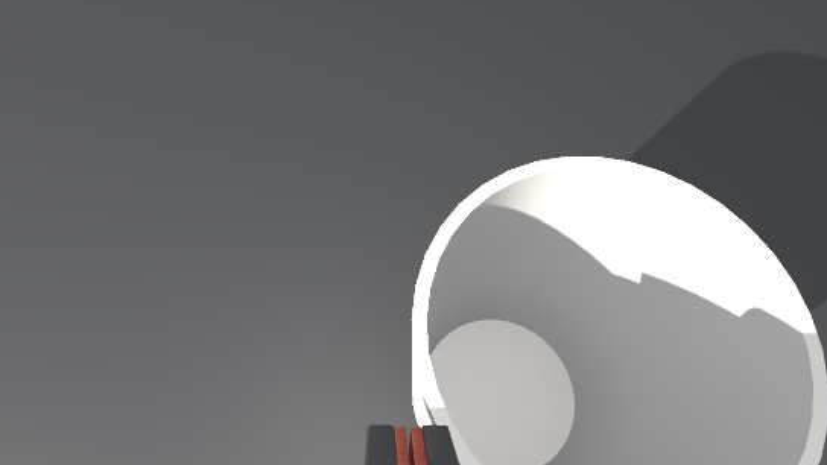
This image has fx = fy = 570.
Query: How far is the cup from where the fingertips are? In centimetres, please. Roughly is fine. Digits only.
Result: 10
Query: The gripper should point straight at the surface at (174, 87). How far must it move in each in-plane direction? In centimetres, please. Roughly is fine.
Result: left by 9 and up by 3
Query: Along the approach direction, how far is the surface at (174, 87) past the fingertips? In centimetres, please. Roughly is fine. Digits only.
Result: 17
